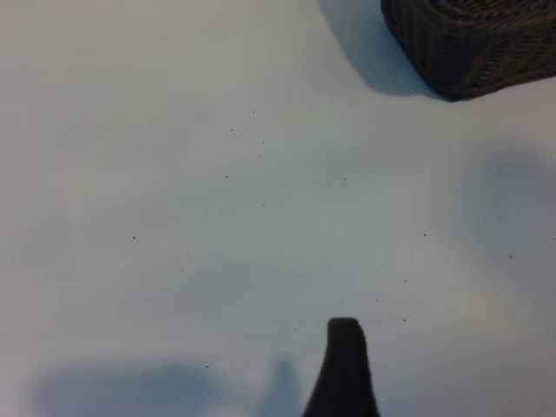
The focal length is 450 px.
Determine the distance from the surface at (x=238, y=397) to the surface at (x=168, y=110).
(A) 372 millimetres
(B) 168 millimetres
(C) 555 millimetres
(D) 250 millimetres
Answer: D
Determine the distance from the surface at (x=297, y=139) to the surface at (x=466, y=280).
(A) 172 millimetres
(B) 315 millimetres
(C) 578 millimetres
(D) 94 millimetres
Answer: A
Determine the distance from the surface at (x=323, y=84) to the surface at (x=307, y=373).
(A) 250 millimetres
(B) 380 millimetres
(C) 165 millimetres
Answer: A
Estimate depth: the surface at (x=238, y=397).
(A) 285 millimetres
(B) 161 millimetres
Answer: A
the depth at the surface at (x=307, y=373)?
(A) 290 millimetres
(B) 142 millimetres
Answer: A
